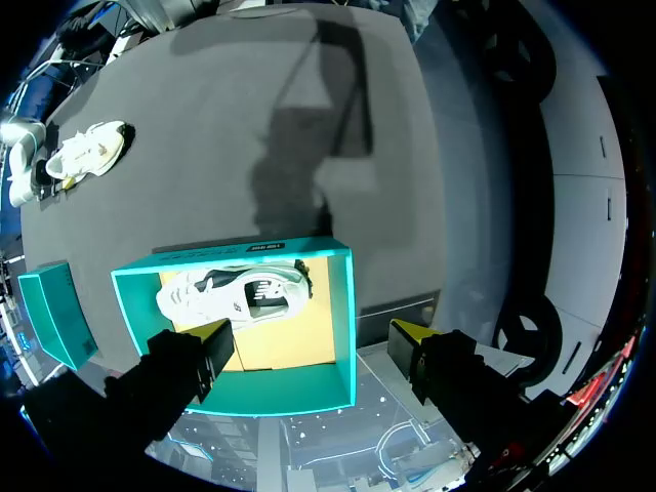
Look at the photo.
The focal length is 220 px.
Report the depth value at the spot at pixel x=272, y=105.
13.5 inches
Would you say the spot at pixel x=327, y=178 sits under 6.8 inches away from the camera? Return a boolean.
false
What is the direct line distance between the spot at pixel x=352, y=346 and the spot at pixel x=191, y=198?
15.0 inches
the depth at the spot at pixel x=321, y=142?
14.6 inches
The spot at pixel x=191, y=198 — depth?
13.8 inches
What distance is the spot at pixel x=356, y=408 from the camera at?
19.0 inches
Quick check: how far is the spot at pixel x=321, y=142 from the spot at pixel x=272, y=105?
4.9 inches
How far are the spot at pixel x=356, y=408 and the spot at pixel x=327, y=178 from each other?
23.5 inches
